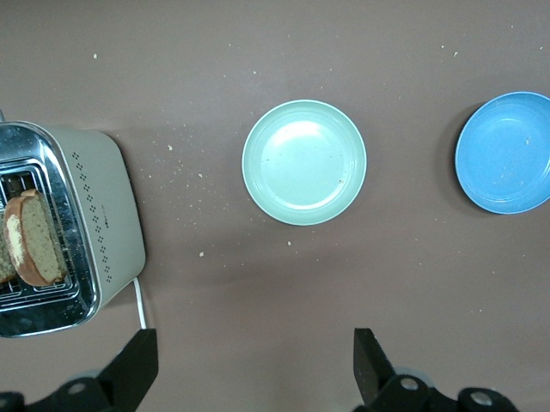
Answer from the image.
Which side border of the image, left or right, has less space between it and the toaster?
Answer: left
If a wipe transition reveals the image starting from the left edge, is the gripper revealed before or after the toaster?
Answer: after
